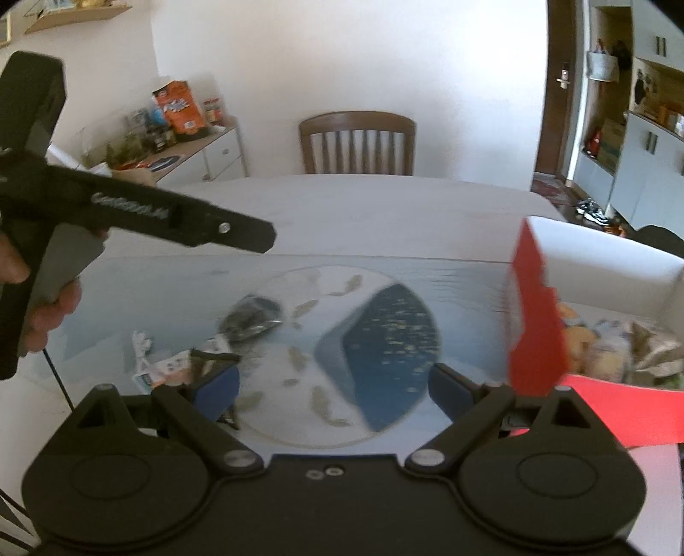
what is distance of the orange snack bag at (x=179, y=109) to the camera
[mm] About 961mm
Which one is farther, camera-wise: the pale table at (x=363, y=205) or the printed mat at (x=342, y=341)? The pale table
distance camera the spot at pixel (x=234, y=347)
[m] About 0.337m
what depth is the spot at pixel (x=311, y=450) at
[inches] About 9.7in
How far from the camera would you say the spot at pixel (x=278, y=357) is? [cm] About 32.5cm
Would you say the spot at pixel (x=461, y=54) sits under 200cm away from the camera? Yes
